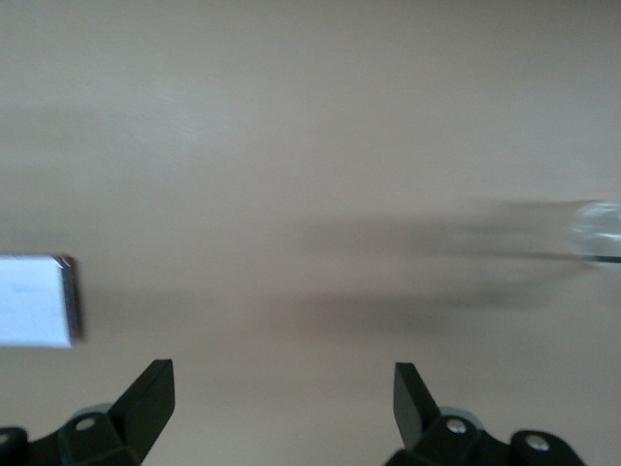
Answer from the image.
Query: Say the depth of the point at <555, 389>. (Unit: millimeters) Roughly is fine. Digits only.
Result: 367
Query: I'd like the distance from the camera to the point at <5, 131>. (Unit: millimeters) Roughly is fine. Digits only.
Result: 337
Query: Can you tell how far the point at <25, 86> is from the camera (millimeters)? Roughly is fine. Digits only.
Result: 330
Query: From the camera, how far is the point at <83, 301> (millimeters)? Roughly is fine. Digits only.
Result: 359
